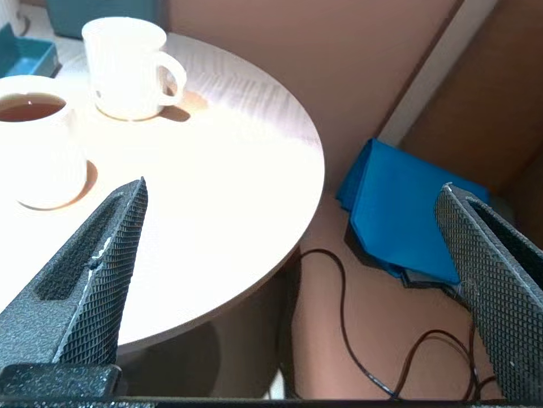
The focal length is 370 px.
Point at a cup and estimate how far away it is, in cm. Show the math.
Location: (138, 100)
Opposite edges: (89, 74), (175, 59)
Span in the image = √((175 − 89)² + (74 − 59)²) = 87 px
Physical span ≈ 10.1 cm
Depth = focal length × physical span ÷ span in the image = 370 × 10.1 ÷ 87 = 43.0 cm
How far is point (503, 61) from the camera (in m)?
0.609
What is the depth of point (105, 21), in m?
0.439
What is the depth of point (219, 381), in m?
0.786
